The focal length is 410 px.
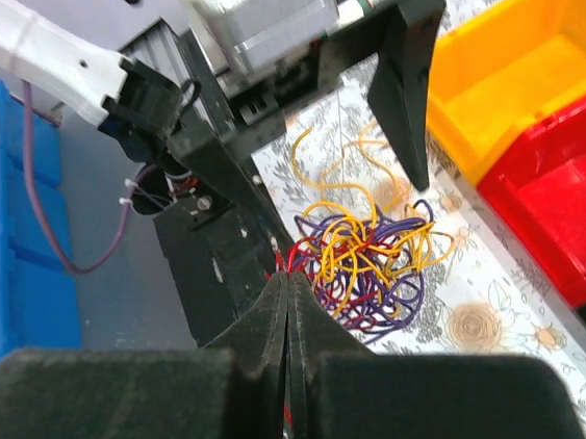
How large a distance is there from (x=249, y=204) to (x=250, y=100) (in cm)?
5.6

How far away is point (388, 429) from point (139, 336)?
486 mm

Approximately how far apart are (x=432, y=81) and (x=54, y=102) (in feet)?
2.11

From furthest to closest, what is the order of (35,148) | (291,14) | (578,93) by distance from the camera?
(35,148), (578,93), (291,14)

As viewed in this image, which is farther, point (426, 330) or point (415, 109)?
point (426, 330)

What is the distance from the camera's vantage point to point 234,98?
21.8 centimetres

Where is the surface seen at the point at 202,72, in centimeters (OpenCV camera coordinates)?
(-13.6, -22.1, 61.6)

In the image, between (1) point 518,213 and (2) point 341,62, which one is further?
(1) point 518,213

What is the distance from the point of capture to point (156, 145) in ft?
1.45

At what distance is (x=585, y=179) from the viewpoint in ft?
1.14

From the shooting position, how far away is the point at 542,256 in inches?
12.13

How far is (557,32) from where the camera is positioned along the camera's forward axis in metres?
0.40

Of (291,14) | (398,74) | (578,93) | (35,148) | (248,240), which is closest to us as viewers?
(291,14)

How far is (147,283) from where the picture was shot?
49.1 centimetres

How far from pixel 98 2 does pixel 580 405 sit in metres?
0.78

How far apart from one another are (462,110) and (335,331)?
1.276ft

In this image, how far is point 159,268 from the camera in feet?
1.62

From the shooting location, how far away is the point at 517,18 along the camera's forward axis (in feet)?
1.21

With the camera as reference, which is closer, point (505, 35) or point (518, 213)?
point (518, 213)

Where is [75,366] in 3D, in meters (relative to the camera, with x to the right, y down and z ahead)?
(-0.018, 0.012, 0.034)

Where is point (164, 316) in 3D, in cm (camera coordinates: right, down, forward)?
(-14.6, 11.1, 46.2)

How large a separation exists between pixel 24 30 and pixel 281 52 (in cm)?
33.9

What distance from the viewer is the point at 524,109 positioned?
1.286 ft
